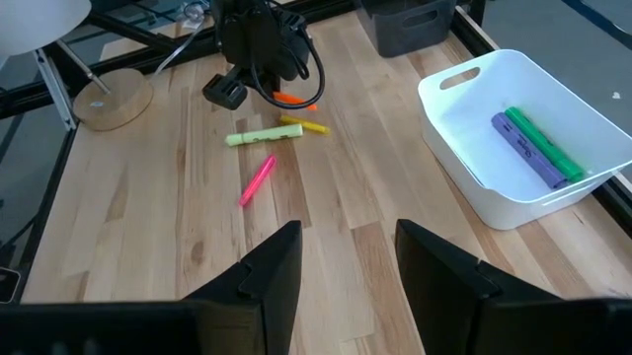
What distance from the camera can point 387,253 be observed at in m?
0.365

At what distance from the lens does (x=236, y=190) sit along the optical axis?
45.6 cm

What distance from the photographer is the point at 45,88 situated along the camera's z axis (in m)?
0.678

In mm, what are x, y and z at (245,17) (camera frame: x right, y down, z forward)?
(-76, -158, 314)

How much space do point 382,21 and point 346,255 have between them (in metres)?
0.364

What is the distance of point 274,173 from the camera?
461 millimetres

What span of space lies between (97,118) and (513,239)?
0.675 metres

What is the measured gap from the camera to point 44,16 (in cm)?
42.9

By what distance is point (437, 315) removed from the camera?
0.075 m

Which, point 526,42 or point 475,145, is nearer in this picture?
point 475,145

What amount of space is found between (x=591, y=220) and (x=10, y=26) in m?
0.749

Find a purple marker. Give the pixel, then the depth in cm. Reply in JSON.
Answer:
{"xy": [529, 148], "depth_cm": 38.1}

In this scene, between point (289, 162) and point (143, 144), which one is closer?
point (289, 162)

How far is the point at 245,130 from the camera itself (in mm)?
520

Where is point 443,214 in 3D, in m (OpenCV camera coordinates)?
(0.145, 0.045, 0.378)

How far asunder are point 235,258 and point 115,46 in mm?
656

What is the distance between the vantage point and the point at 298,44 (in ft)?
1.294
